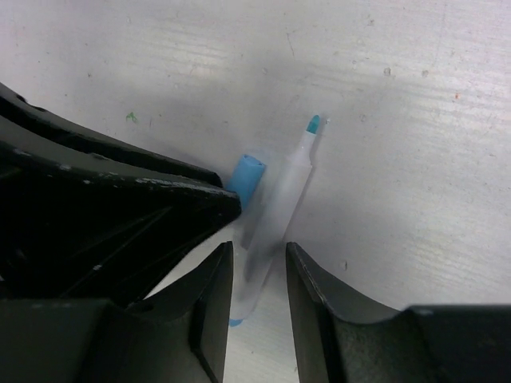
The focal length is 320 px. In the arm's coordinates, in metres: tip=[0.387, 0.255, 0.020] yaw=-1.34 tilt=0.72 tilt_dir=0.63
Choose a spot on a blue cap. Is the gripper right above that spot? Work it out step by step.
Blue cap: pixel (249, 171)
Spot straight below the gripper: (260, 233)
Error right in the picture ≈ -0.004 m
Error up in the picture ≈ 0.031 m
Picture right, in the arm's axes = (cos(yaw), sin(yaw)) = (cos(-1.34), sin(-1.34)) = (0.229, -0.973)
Picture up, in the arm's axes = (-sin(yaw), cos(yaw)) = (0.973, 0.229)
Move = error right × picture right + error up × picture up = -0.004 × (0.229, -0.973) + 0.031 × (0.973, 0.229) = (0.029, 0.011) m
New position = tip + move = (0.387, 0.255) + (0.029, 0.011) = (0.416, 0.266) m
Distance to move = √(0.029² + 0.011²) = 0.031 m
Lined up (within 0.02 m)? 0.031 ≥ 0.02, so no
